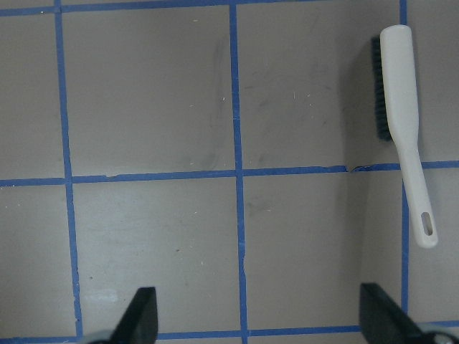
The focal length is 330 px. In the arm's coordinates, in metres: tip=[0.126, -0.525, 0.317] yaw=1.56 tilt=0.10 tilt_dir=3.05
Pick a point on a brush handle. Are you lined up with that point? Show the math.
Brush handle: at (421, 215)
Spot straight below the gripper: (240, 211)
Gap right in the image ≈ 0.217 m
Gap up in the image ≈ 0.001 m
Image right, in the arm's axes = (cos(yaw), sin(yaw)) = (cos(1.56), sin(1.56)) = (0.011, 1.000)
Image up, in the arm's axes = (-sin(yaw), cos(yaw)) = (-1.000, 0.011)
Move = gap right × image right + gap up × image up = 0.217 × (0.011, 1.000) + 0.001 × (-1.000, 0.011) = (0.001, 0.217) m
Goal = tip + move = (0.126, -0.525) + (0.001, 0.217) = (0.127, -0.308) m
Length of the move = √(0.001² + 0.217²) = 0.217 m
Lined up (within 0.02 m)? 0.217 ≥ 0.02, so no
